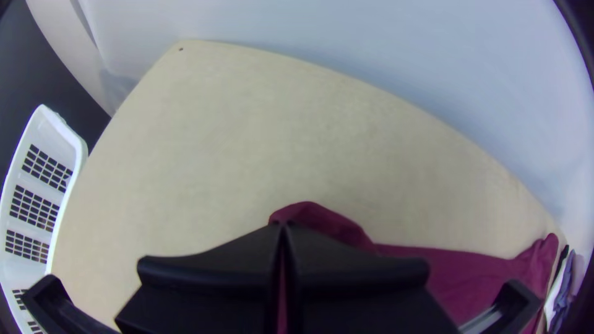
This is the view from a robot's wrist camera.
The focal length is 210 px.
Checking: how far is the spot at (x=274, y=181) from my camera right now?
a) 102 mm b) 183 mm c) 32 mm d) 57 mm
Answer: b)
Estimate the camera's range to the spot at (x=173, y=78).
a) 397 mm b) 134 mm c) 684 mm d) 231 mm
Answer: d)
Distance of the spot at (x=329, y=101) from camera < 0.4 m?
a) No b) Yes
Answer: b)
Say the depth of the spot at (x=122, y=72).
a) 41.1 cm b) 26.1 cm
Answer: a)
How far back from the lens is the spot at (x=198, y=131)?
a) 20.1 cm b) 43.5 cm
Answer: a)
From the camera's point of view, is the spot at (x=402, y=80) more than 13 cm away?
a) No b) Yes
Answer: b)
